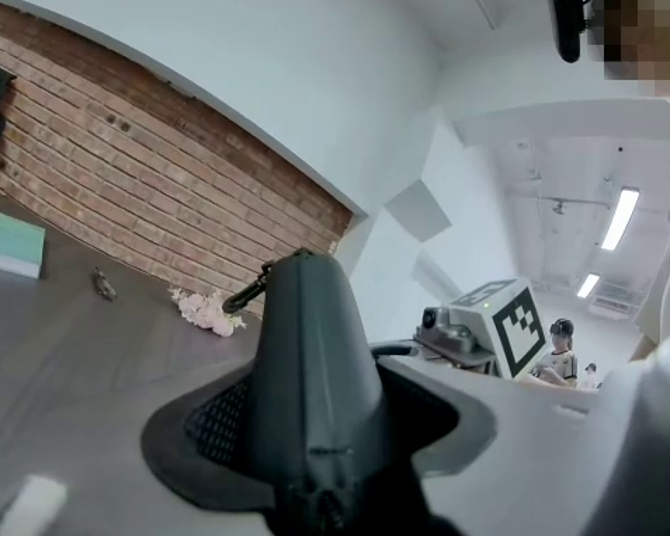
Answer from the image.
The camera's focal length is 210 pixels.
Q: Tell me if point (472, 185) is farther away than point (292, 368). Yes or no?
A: Yes.
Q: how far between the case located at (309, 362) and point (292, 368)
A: 0.008 m.
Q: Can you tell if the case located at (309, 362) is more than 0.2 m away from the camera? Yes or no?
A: No.
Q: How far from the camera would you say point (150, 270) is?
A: 0.631 m.
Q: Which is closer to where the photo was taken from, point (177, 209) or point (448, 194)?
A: Point (177, 209).
